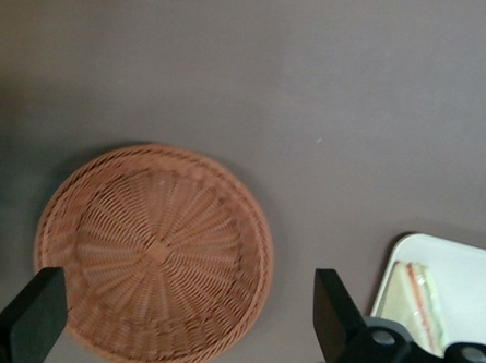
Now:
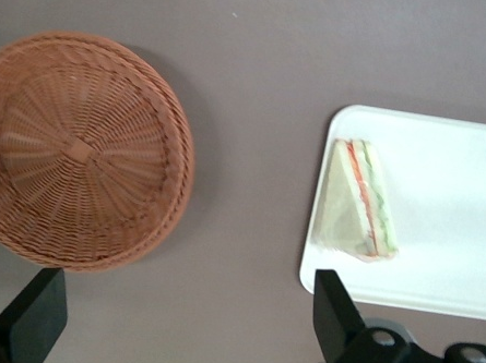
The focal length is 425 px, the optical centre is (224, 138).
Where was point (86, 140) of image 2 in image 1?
[165, 241]
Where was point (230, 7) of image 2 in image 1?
[315, 133]
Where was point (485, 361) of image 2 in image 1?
on the gripper
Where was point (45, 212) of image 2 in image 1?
[111, 305]
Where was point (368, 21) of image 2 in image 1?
[436, 159]
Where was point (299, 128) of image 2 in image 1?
[363, 247]
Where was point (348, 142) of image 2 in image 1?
[408, 265]
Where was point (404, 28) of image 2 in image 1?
[467, 169]
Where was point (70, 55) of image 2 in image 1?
[165, 163]
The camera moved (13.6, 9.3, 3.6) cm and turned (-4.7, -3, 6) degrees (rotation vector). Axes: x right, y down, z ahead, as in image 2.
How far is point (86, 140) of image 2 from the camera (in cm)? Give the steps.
In image 1: (165, 241)
Lens distortion: small
With the camera's turn undone = (165, 241) rotated by (4.7, 3, -6) degrees = (197, 209)
Shift in x = 197 - 86 = 111 px
Pixels from centre = 197 - 224 = -27 px
Depth = (focal length * move right - pixels from centre * move ahead) / shift = (425 * 13.6 - (-27) * 3.6) / 111 = (5780 - (-97.2)) / 111 = 5877.2 / 111 = 52.9 cm
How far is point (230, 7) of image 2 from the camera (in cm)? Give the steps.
In image 1: (315, 133)
Lens distortion: small
With the camera's turn undone = (315, 133) rotated by (4.7, 3, -6) degrees = (336, 87)
Shift in x = 336 - 230 = 106 px
Pixels from centre = 336 - 224 = 112 px
Depth = (focal length * move right - pixels from centre * move ahead) / shift = (425 * 13.6 - 112 * 3.6) / 106 = (5780 - 403.2) / 106 = 5376.8 / 106 = 50.7 cm
